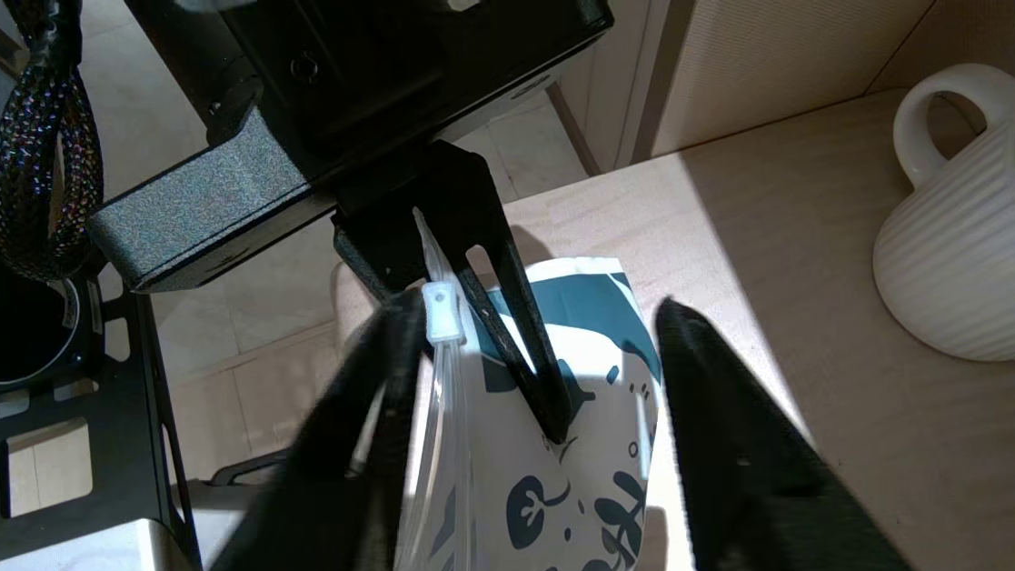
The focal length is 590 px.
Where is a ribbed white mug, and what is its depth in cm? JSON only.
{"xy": [980, 246], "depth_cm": 21.9}
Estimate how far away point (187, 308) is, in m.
1.20
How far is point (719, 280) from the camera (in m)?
0.30
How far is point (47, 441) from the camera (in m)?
0.41
